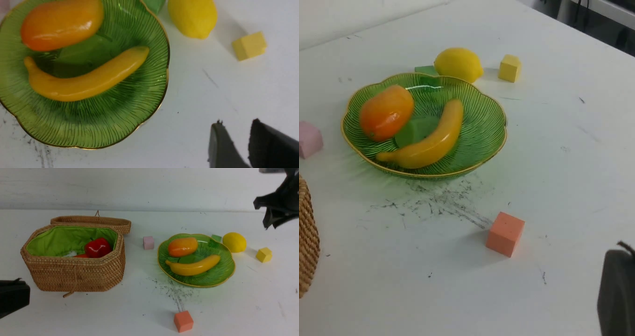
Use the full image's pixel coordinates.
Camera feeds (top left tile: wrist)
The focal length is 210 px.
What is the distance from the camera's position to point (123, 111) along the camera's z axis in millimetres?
296

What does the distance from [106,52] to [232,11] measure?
207mm

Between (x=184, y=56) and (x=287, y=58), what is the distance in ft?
0.51

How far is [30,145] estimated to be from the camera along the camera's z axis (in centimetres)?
33.3

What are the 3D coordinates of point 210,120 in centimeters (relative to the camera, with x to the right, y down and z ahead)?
(8.6, 4.9, 32.2)

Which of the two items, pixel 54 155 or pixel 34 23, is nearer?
pixel 34 23

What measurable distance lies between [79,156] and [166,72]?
0.19 metres

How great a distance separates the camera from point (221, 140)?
8.9 centimetres

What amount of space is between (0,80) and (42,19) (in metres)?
0.10

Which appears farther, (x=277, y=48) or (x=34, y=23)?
(x=277, y=48)

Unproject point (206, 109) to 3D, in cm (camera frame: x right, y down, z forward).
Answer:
(8.0, 3.3, 32.3)

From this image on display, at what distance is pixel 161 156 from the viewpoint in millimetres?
322

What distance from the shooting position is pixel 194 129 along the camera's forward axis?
0.32 meters

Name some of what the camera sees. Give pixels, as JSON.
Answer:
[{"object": "lemon", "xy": [192, 17]}]

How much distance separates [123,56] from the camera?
0.897ft

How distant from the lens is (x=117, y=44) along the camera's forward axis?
0.32 metres

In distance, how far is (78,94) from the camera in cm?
26.6
